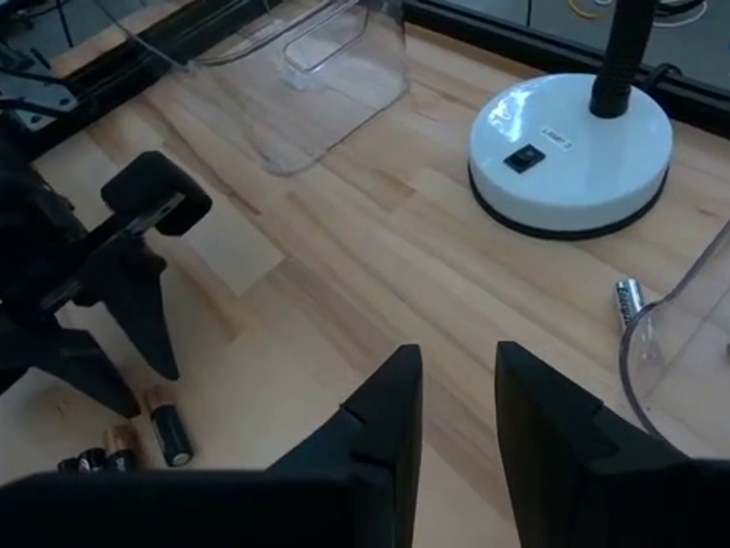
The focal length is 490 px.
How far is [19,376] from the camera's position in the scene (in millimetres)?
313

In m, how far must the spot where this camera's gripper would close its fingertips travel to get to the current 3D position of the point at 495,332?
0.171

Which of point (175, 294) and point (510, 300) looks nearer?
point (510, 300)

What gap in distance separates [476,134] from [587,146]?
0.229 feet

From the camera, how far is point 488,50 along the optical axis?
42.0 cm

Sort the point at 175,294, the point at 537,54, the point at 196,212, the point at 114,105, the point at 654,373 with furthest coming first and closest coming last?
the point at 114,105, the point at 537,54, the point at 175,294, the point at 196,212, the point at 654,373

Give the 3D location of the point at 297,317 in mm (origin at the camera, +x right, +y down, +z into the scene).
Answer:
(-41, 27, 310)

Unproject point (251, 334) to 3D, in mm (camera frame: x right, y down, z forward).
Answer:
(-69, 37, 311)

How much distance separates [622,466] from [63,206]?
32.8cm

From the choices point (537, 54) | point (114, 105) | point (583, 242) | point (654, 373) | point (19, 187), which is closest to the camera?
point (654, 373)

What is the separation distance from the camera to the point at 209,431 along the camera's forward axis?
11.06 inches

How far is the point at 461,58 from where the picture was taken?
42.4cm

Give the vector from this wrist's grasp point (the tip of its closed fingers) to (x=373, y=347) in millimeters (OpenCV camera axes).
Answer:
(-13, 23, 177)

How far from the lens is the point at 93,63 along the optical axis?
1.751 feet

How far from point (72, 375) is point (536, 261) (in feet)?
0.875

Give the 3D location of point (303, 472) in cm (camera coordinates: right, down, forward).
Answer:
(-0.4, 1.5, 3.7)

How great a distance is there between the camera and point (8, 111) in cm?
49.0

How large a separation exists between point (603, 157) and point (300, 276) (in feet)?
0.661

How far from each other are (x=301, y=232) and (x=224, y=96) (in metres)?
0.101

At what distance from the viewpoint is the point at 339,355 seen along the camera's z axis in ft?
0.941

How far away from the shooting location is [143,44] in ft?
1.752

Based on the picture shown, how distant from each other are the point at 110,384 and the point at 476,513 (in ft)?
0.677

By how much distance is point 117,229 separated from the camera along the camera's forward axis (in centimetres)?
27.9

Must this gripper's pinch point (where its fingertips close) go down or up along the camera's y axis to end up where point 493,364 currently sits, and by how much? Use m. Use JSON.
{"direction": "down", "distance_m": 0.029}

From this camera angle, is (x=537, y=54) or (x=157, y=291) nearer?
(x=157, y=291)

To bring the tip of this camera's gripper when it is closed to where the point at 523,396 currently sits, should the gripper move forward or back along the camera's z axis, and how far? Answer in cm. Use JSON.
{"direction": "back", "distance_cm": 3.0}

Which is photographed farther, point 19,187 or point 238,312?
point 238,312
